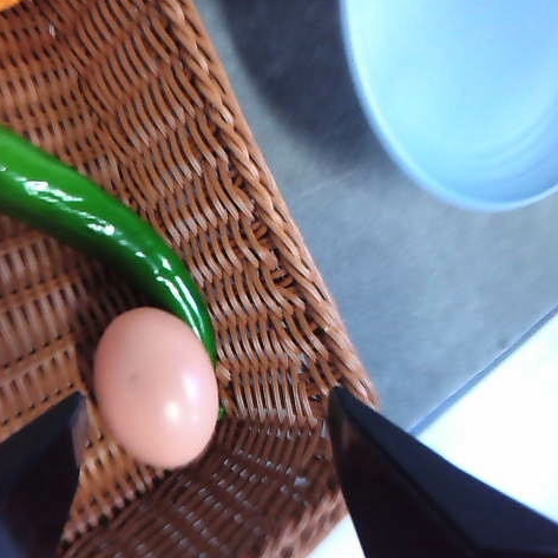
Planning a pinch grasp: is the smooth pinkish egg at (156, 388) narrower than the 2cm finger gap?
no
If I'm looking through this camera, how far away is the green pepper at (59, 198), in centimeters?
19.2cm
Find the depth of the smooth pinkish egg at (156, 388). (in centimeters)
18.4cm
